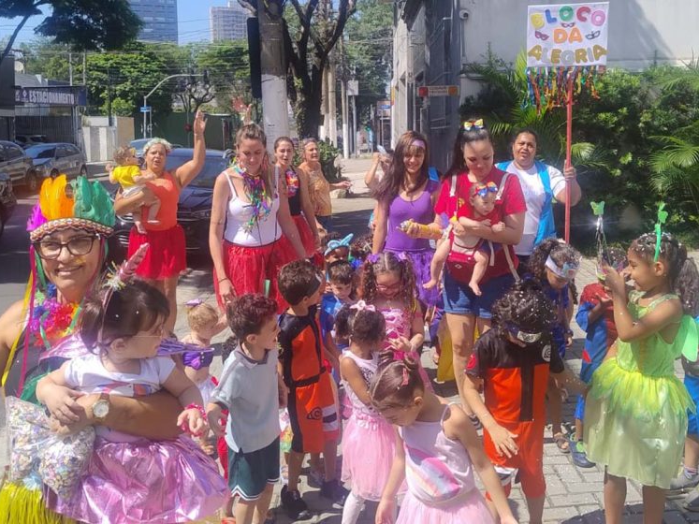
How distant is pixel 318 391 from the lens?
3699 mm

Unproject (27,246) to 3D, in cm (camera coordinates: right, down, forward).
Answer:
(-567, -27, 1296)

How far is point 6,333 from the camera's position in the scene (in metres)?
2.41

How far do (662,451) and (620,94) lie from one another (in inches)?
351

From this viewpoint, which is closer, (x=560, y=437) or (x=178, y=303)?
(x=560, y=437)

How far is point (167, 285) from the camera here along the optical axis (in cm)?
552

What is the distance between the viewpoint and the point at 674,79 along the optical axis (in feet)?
35.6

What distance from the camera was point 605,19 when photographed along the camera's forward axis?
571cm

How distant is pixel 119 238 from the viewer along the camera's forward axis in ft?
30.8

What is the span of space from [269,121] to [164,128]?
53.6 metres

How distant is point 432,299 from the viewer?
5020 millimetres

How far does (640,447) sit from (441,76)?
517 inches

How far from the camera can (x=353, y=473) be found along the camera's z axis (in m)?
3.45

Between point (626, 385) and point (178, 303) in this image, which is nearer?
point (626, 385)

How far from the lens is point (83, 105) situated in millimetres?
43459

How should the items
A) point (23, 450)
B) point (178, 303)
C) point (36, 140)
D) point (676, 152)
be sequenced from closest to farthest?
point (23, 450) → point (178, 303) → point (676, 152) → point (36, 140)

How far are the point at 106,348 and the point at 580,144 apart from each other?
929 cm

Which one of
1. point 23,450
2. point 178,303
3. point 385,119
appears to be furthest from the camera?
point 385,119

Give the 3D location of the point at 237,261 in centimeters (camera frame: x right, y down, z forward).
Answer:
(-71, 0, 464)

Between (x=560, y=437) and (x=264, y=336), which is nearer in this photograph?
(x=264, y=336)

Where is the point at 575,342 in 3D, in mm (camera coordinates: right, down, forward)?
(1983, 709, 6439)

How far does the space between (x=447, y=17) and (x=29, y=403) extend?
12.6m

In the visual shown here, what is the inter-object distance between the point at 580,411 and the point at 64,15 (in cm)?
2456
